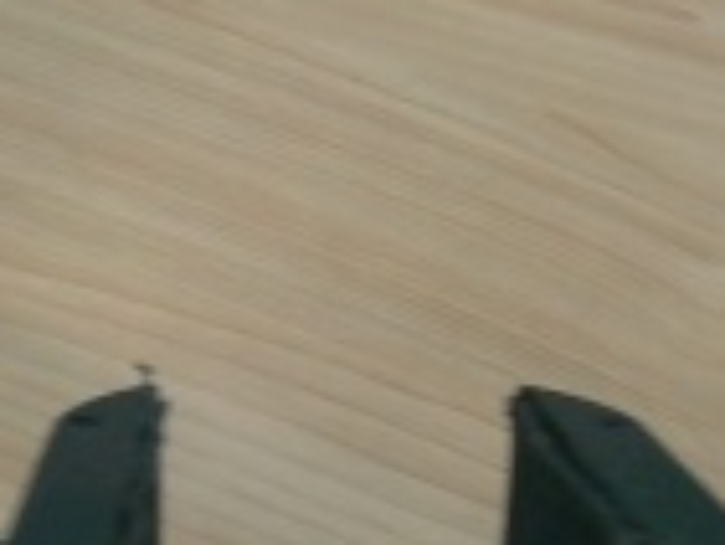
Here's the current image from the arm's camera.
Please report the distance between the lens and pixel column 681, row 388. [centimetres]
24.2 centimetres
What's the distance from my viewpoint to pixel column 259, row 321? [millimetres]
242 millimetres
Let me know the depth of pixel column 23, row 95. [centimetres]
28.3 centimetres
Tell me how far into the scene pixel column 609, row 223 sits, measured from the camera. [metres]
0.272 metres
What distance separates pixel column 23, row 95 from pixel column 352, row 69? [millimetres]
85 millimetres
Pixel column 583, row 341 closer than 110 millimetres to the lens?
No
